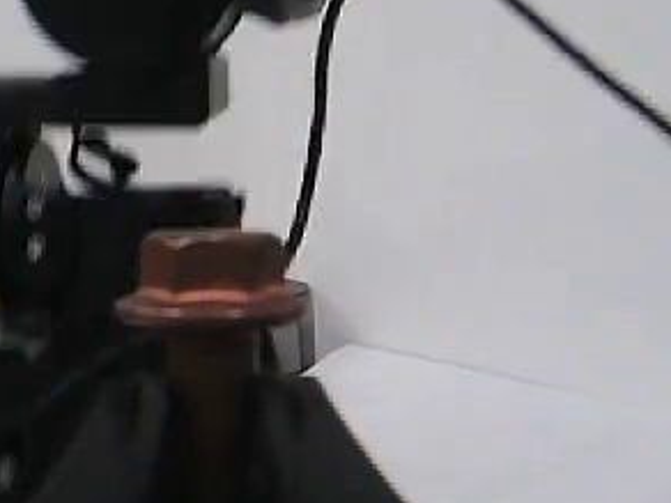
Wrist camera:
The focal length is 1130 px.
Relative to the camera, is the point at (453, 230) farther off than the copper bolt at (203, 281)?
Yes.

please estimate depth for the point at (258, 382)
0.112m.

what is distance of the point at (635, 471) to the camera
0.771m.

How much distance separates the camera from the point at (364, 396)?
0.911m.

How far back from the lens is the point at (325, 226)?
1.030m.

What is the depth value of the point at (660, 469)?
0.775m.

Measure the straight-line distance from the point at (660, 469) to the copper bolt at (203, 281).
0.712m.

